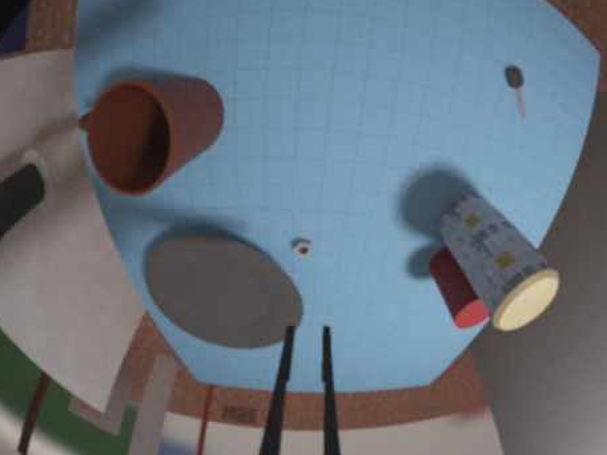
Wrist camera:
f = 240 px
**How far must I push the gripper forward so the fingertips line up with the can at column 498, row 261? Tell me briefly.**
The can at column 498, row 261: 0.021 m.

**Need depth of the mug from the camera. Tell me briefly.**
Close to 0.144 m.

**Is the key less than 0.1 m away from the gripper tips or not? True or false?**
false

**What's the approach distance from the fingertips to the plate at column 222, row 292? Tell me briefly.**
Still 0.105 m.

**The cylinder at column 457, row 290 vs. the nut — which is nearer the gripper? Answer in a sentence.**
It's the nut.

